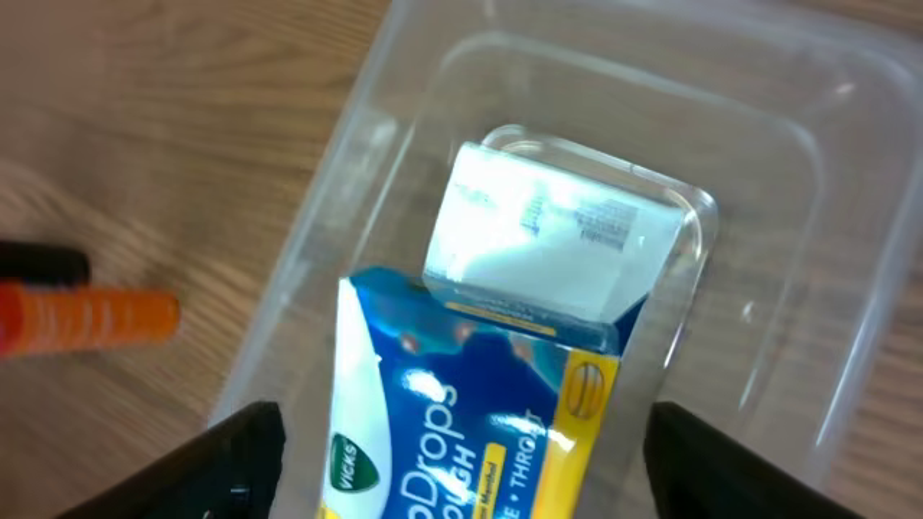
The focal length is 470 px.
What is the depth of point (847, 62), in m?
0.190
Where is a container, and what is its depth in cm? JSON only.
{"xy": [747, 98], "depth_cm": 19.7}
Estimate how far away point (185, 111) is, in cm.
25.4
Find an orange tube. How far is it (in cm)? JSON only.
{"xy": [78, 319], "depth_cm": 19.1}
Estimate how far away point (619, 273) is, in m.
0.157
